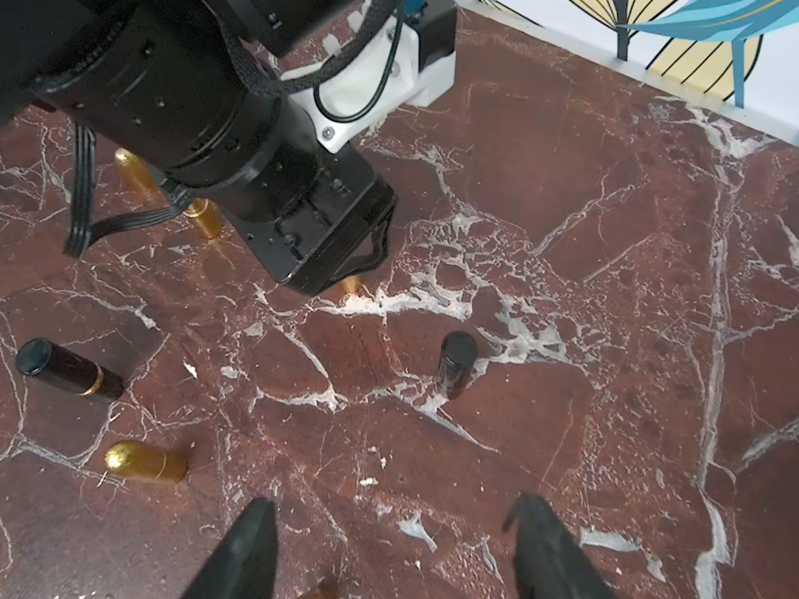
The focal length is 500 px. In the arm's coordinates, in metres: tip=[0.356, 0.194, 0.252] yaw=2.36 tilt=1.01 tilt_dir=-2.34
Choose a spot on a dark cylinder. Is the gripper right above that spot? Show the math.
Dark cylinder: pixel (45, 362)
Going straight down, the gripper lands at: (394, 549)
Error right in the picture ≈ -0.195 m
Error up in the picture ≈ 0.080 m
Picture right, in the arm's axes = (cos(yaw), sin(yaw)) = (cos(2.36), sin(2.36)) = (-0.710, 0.704)
Picture up, in the arm's axes = (-sin(yaw), cos(yaw)) = (-0.704, -0.710)
Move = error right × picture right + error up × picture up = -0.195 × (-0.710, 0.704) + 0.080 × (-0.704, -0.710) = (0.082, -0.194) m
New position = tip + move = (0.356, 0.194) + (0.082, -0.194) = (0.438, 0.000) m
Distance to move = √(0.082² + (-0.194)²) = 0.211 m
Lined up (within 0.02 m)? 0.211 ≥ 0.02, so no
